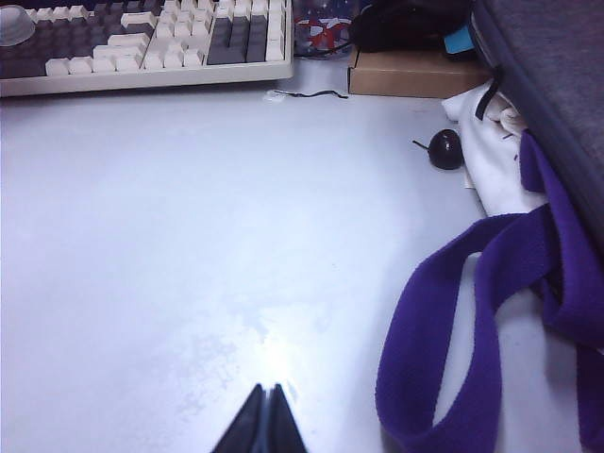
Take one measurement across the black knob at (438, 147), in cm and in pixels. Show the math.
True span ≈ 2.9 cm
Endpoints: (434, 135), (447, 170)
Apparent span = √((447 - 434)² + (170 - 135)²) = 37 px
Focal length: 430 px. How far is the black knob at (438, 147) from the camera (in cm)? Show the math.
Distance from the camera = focal length × true span / apparent span = 430 × 2.9 / 37 = 33.7 cm
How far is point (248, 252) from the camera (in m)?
0.291
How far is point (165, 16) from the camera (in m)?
0.464
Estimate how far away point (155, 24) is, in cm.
46.3
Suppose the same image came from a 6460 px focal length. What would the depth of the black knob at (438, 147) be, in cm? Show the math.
Distance from the camera = focal length × true span / apparent span = 6460 × 2.9 / 37 = 506.3 cm
